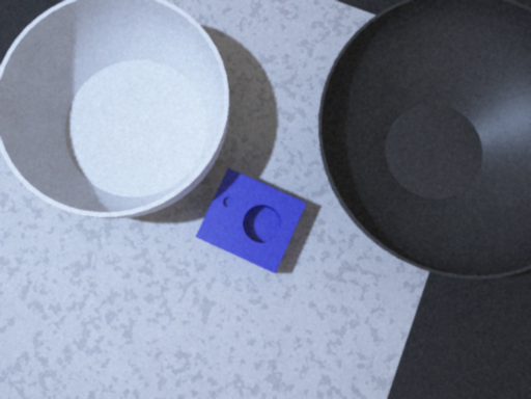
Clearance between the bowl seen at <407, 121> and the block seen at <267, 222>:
3.3 centimetres
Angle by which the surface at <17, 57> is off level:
88 degrees
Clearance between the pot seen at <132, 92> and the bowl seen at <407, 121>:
7.3 centimetres
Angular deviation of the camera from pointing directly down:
8 degrees
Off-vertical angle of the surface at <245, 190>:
90 degrees
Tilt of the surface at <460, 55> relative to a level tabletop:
39 degrees
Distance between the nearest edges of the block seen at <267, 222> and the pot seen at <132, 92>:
1.4 centimetres
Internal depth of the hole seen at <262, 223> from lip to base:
1.9 centimetres
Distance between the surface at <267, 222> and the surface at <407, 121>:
16.8 centimetres
